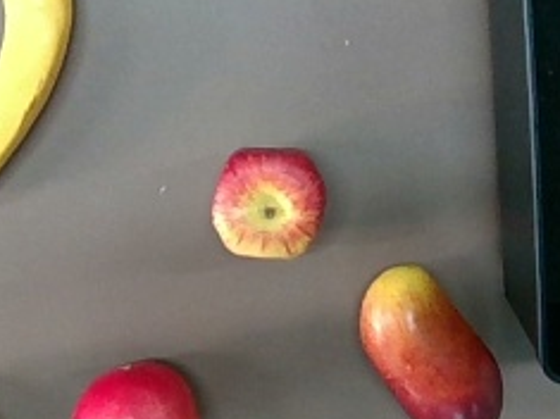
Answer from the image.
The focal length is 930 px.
[request] From the camera's viewpoint, on which side of the apple is the banana located: left or right? Format: JSON
[reply] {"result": "left"}
[request] Drag the box near (523,163) horizontally toward the nearest side edge of the frame. Which of its sides is at the front, left or right? Format: JSON
[reply] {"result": "right"}
[request] If the banana shifted slightly right in the frame, would the horizontal distance between the banana and the apple shrink? Format: JSON
[reply] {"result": "yes"}
